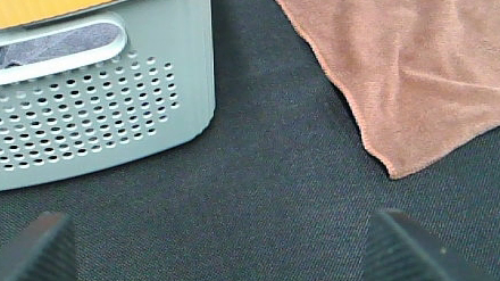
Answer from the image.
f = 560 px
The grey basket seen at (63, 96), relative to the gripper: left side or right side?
left
